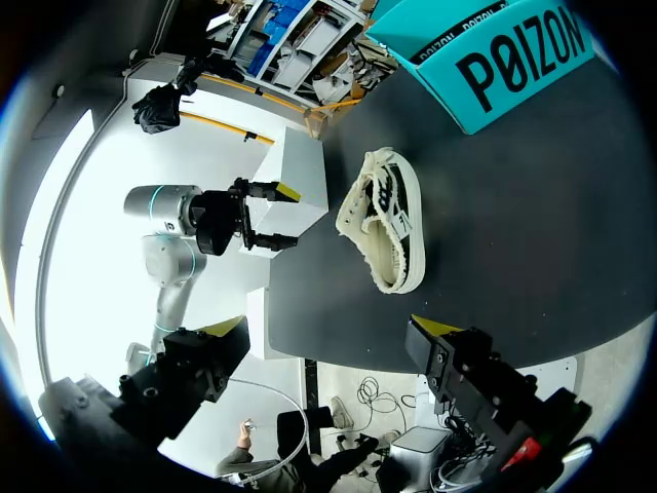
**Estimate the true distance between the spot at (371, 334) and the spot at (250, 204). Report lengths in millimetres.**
Around 696 mm.

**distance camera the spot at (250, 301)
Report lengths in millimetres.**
Its depth is about 1453 mm.

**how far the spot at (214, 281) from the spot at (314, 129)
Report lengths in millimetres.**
Roughly 1868 mm.

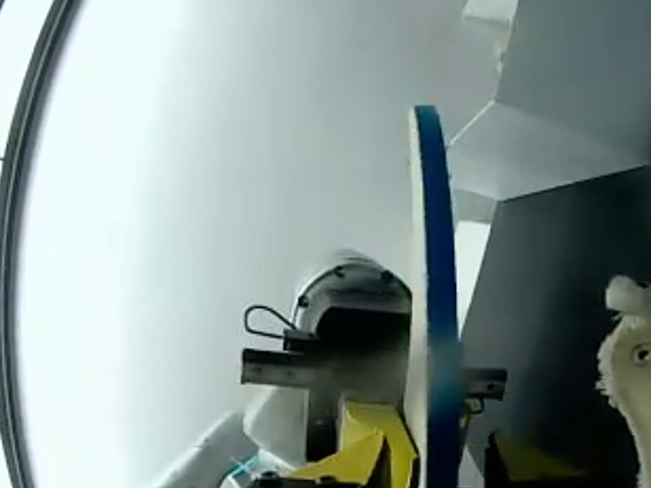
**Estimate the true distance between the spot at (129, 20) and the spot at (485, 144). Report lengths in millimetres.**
Around 1802 mm.

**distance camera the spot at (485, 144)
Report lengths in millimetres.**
Its depth is about 387 mm.

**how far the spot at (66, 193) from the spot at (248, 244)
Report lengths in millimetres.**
Roughly 879 mm.

